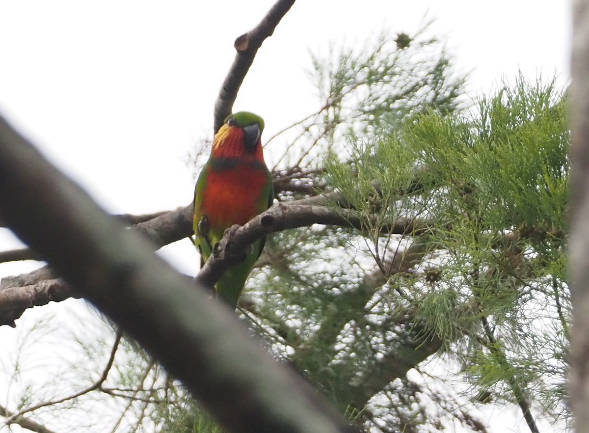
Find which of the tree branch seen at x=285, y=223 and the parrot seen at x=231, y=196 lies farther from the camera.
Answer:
the parrot
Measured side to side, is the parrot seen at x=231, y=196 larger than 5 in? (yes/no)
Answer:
no
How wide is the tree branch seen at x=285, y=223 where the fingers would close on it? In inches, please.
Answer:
about 0.7 in
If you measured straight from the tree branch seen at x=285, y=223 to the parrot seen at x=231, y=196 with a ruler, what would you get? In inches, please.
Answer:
about 9.2 in
